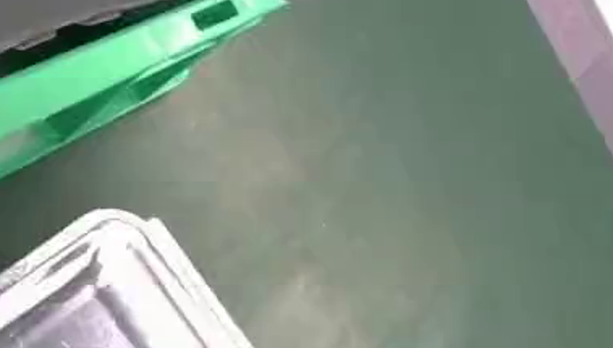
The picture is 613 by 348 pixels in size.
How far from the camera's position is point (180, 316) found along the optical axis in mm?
271

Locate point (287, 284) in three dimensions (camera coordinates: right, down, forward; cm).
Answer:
(-1.0, 6.3, 41.2)

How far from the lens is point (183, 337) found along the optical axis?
0.886 ft

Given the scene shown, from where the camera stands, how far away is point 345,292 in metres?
0.435

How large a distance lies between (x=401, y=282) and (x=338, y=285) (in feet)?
0.173

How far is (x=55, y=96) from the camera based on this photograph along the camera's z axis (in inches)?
9.23

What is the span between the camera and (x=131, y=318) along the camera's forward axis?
0.264 m

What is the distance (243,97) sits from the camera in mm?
428

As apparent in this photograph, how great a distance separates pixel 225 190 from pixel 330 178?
77 mm

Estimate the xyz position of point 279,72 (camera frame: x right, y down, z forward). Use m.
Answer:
(-0.016, -0.066, 0.448)

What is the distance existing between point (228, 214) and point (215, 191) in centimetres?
1.5

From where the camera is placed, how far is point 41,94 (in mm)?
232

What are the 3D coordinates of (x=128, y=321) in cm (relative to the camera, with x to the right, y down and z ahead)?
(-6.3, 5.3, 26.3)

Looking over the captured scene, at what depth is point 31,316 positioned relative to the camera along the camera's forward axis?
246 millimetres

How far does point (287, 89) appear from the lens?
448 millimetres
